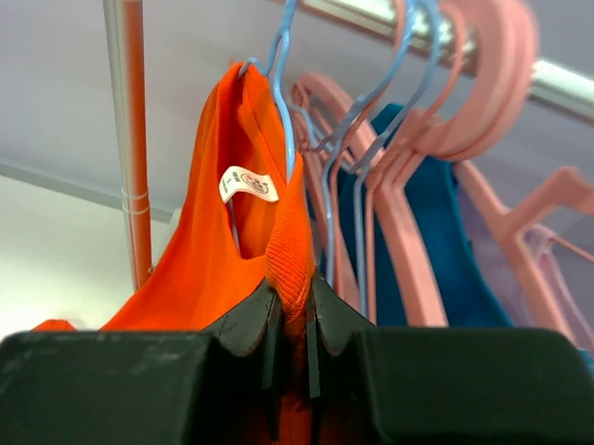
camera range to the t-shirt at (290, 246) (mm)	120
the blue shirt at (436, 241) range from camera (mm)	289
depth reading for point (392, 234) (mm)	228
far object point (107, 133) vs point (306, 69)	point (107, 133)
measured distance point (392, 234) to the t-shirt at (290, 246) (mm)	125
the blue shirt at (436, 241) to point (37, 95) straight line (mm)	555
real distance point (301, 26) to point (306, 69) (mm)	48
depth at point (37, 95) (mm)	507
